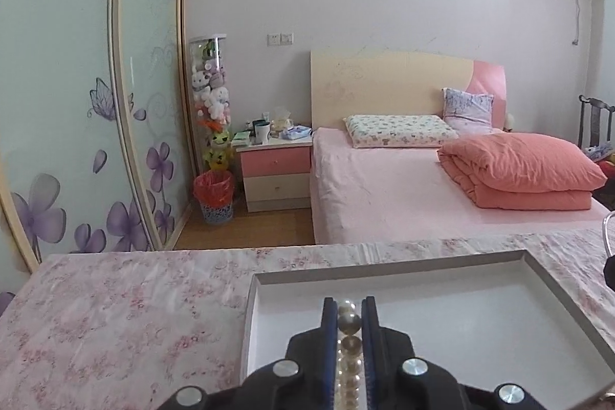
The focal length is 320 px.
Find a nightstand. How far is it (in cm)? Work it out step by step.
Location: (275, 168)
Opposite edges: (273, 137), (279, 209)
Size in pixels = √((279 − 273)² + (209 − 137)²) = 72 px
Actual size ≈ 46.1 cm
Distance = focal length × actual size / size in pixels = 320 × 46.1 / 72 = 204.9 cm
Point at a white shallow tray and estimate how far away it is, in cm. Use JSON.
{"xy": [491, 318], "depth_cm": 29.7}
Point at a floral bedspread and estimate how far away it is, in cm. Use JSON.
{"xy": [101, 336], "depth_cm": 24.8}
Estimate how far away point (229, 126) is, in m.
2.007
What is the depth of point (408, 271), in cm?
33.1
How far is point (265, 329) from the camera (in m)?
0.282
